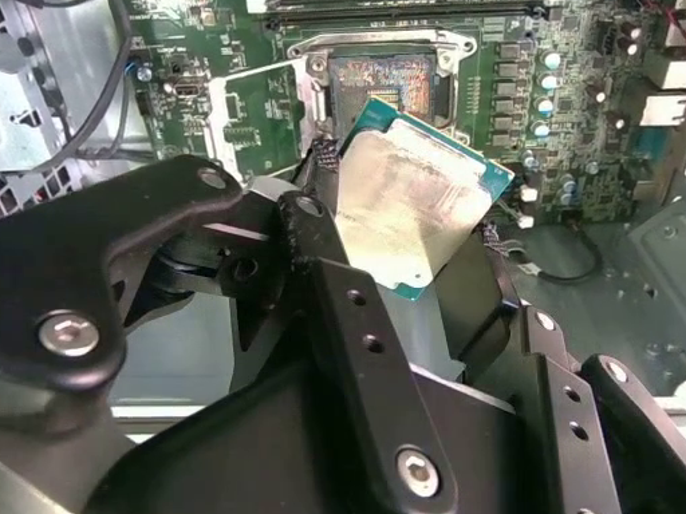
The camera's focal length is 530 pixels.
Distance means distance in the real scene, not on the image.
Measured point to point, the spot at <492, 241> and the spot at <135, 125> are 10.6 in apart.
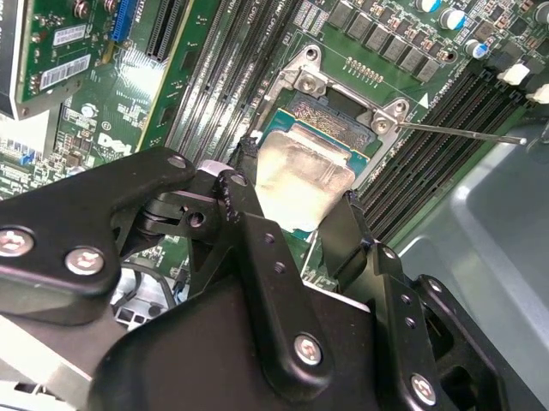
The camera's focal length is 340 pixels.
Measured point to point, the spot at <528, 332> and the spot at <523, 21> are 5.6 in apart.
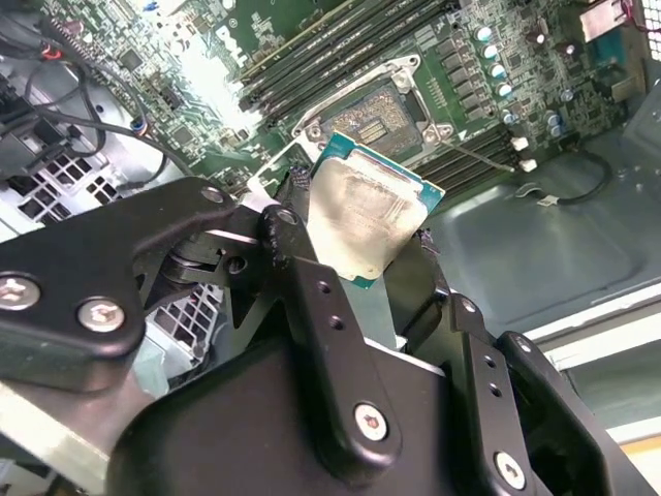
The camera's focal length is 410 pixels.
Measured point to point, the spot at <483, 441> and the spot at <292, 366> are 1.4 in apart.
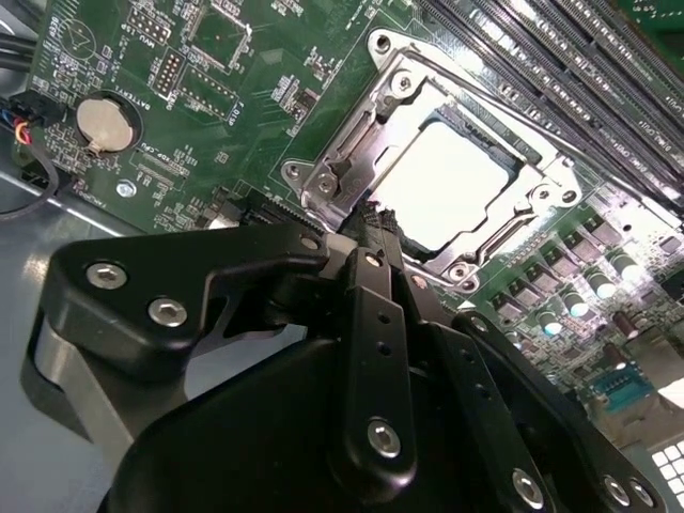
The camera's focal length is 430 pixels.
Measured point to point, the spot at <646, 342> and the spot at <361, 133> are 6.8 in apart.
